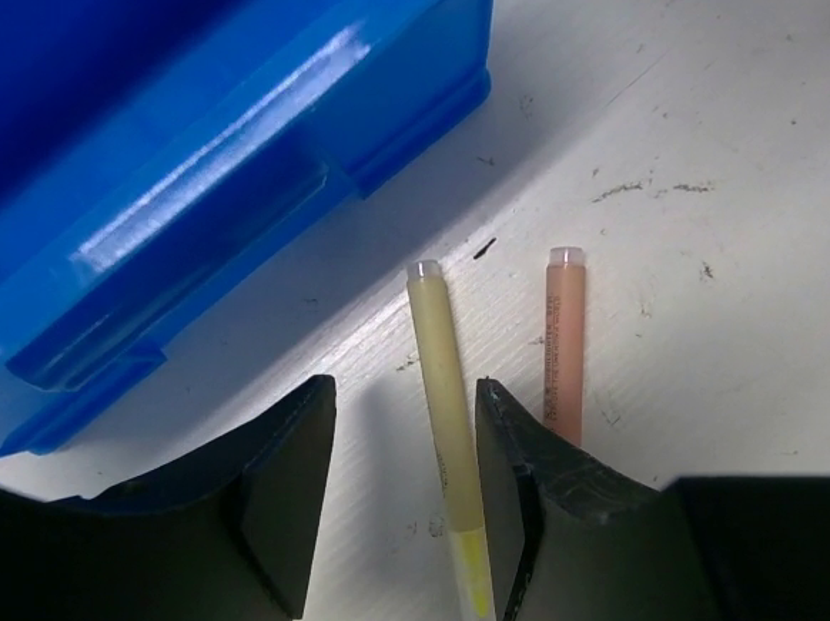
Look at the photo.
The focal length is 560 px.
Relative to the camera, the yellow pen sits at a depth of 17.3 cm.
